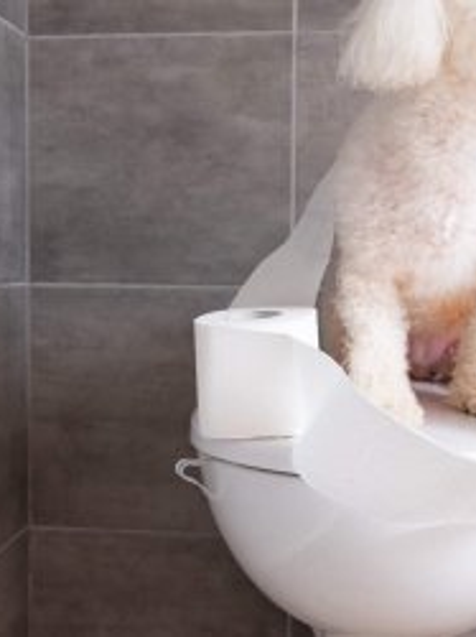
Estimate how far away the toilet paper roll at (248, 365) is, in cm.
113.7
